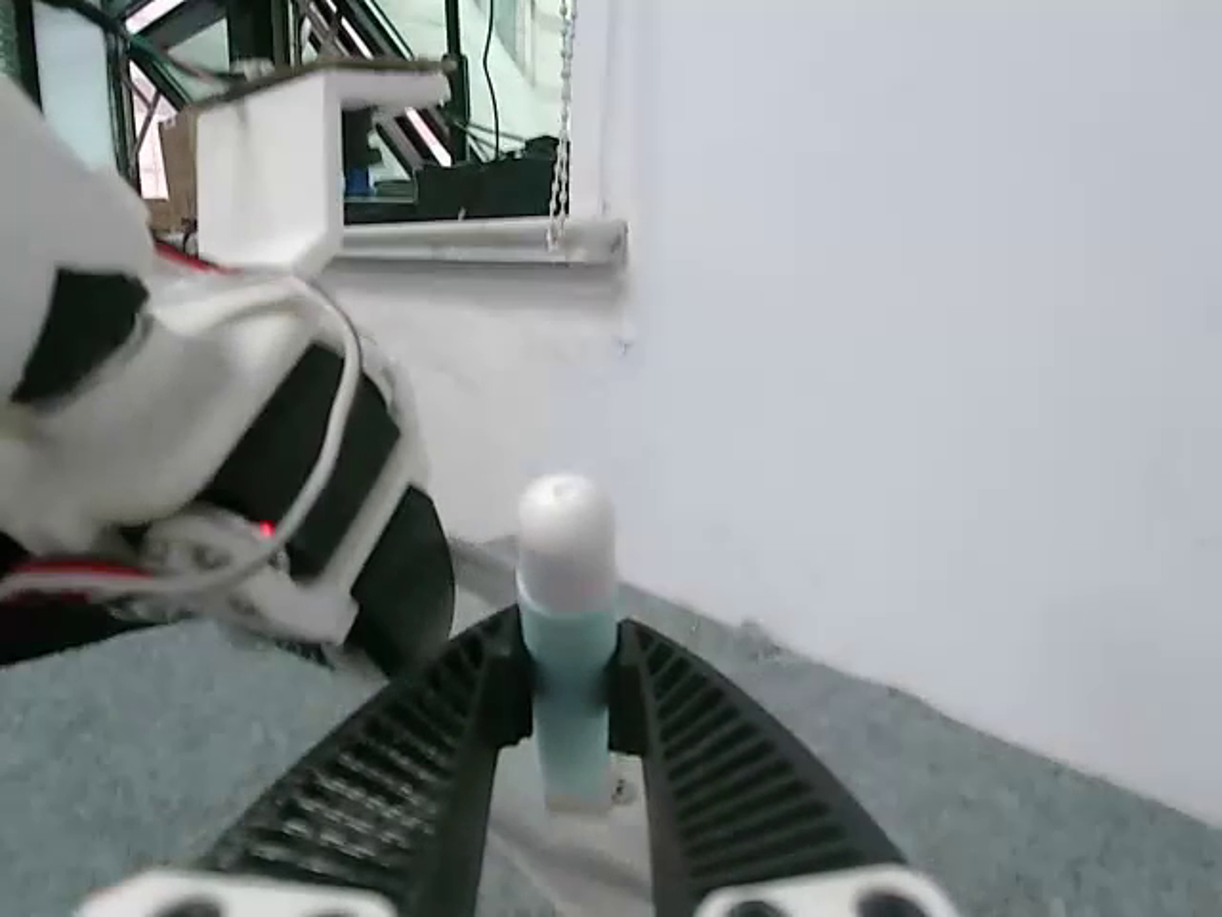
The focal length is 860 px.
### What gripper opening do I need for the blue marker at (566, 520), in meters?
0.012m

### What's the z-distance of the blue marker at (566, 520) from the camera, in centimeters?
10.6cm

